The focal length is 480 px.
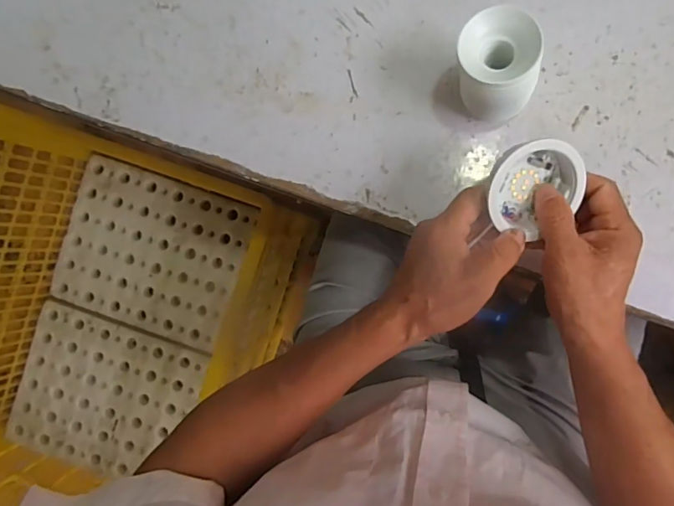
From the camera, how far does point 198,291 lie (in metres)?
1.197

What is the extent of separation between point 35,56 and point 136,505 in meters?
0.400

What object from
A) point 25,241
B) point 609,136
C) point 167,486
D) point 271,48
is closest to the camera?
point 167,486

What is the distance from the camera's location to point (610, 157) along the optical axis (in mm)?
387

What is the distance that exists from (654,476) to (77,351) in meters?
1.232

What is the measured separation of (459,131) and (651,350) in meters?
0.991

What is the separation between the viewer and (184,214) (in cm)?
118.5

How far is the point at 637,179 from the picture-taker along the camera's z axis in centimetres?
38.3

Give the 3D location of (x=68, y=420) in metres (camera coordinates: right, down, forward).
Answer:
(-0.642, 0.404, 1.225)

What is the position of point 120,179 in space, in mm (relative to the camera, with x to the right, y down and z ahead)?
(-511, -175, 1202)

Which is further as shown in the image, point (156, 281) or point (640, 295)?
point (156, 281)

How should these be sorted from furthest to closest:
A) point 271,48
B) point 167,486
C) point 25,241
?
point 25,241
point 271,48
point 167,486

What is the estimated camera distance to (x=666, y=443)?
1.040ft

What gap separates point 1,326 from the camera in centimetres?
115.2

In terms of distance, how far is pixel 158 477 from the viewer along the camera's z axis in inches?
12.80

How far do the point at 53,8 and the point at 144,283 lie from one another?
82.3cm

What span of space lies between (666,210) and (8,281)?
1260 millimetres

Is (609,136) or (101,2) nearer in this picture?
(609,136)

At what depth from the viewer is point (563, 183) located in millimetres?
331

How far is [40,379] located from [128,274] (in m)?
0.328

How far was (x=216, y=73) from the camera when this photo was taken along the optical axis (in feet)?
1.454

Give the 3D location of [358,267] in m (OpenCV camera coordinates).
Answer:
(0.026, 0.016, 0.539)

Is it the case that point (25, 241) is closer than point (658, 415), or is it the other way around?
point (658, 415)
